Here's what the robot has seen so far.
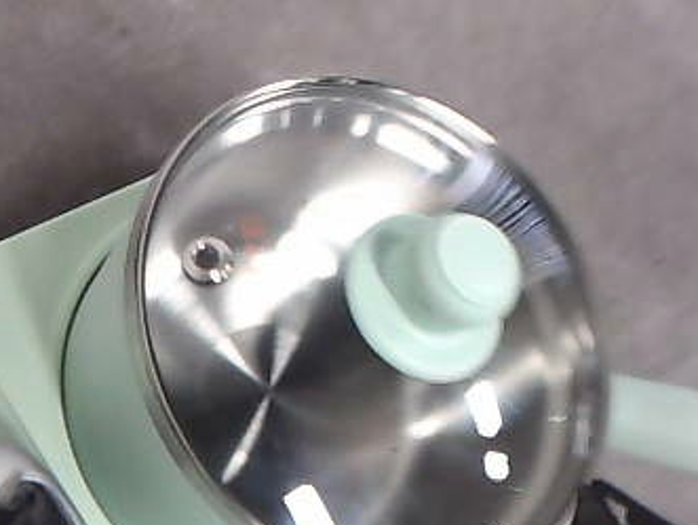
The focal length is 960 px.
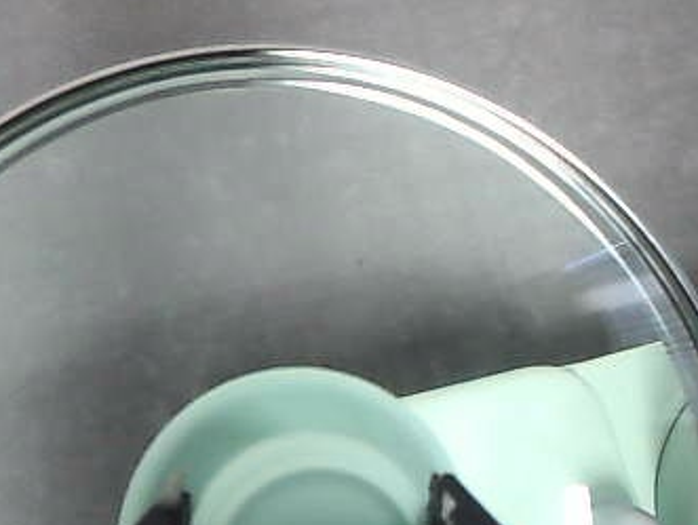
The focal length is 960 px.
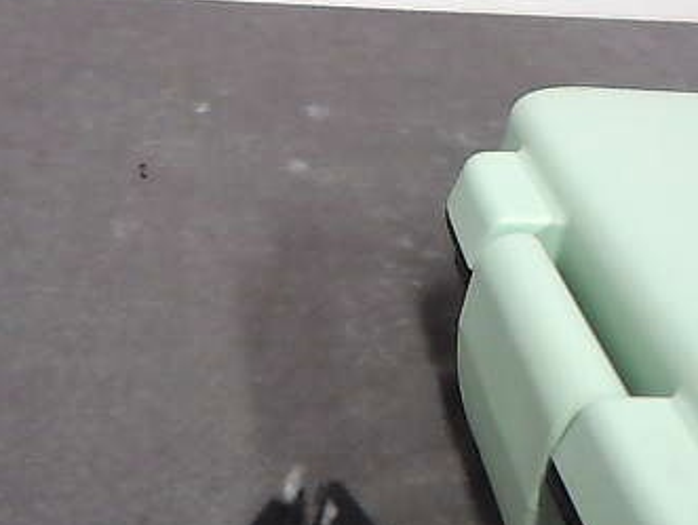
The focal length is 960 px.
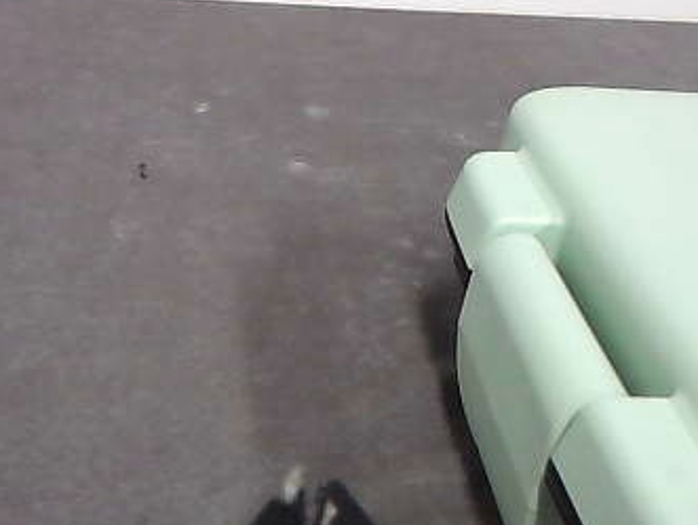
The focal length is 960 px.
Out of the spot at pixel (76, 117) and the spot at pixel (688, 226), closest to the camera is the spot at pixel (688, 226).
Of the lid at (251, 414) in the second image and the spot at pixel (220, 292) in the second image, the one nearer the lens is the lid at (251, 414) in the second image.
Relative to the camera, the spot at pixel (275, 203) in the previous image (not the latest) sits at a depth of 17.2 in.
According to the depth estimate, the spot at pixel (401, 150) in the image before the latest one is 19.7 in from the camera.
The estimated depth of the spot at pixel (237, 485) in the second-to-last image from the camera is 11.2 in.
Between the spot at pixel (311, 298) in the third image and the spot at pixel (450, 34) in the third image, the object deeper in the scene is the spot at pixel (450, 34) in the third image.
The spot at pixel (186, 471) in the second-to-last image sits 11.3 in from the camera.
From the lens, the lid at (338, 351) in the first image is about 10.4 in away.
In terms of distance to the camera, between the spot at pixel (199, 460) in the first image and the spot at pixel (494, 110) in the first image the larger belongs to the spot at pixel (494, 110) in the first image.
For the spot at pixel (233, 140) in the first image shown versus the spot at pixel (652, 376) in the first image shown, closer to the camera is the spot at pixel (233, 140) in the first image shown.
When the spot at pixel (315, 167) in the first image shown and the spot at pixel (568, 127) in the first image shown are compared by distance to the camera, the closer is the spot at pixel (315, 167) in the first image shown.
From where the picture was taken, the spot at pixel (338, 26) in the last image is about 26.1 in away.
